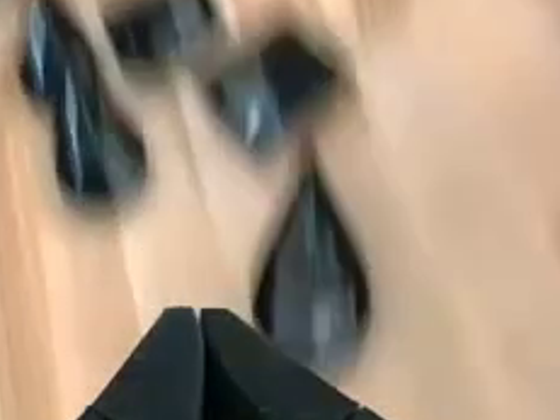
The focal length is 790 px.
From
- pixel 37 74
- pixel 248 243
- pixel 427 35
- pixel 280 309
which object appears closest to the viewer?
pixel 280 309

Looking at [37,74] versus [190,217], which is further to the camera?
[37,74]

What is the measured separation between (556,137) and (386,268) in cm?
9.1

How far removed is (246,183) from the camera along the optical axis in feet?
1.252

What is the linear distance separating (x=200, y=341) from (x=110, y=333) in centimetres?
27.6

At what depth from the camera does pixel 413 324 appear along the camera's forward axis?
0.330 meters

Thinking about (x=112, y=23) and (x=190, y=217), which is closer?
(x=190, y=217)

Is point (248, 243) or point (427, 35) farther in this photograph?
point (427, 35)

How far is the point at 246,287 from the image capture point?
354 millimetres

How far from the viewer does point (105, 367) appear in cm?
34.8

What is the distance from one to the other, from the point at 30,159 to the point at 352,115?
0.575 feet

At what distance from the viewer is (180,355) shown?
0.088 meters

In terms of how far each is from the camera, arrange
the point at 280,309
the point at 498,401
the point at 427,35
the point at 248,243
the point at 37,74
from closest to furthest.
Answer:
the point at 498,401 < the point at 280,309 < the point at 248,243 < the point at 427,35 < the point at 37,74

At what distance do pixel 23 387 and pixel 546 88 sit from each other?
0.271 meters

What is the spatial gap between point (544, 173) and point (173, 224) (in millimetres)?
163

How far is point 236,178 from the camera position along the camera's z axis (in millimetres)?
385

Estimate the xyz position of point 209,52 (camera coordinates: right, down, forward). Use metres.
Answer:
(-0.040, -0.085, 0.429)

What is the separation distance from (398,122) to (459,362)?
117 millimetres

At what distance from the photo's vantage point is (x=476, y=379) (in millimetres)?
315

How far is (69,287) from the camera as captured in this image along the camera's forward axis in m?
0.374

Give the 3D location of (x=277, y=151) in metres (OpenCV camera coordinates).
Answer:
(-0.003, -0.028, 0.386)

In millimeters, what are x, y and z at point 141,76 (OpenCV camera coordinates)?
(-77, -74, 432)

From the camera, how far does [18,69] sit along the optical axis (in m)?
0.458
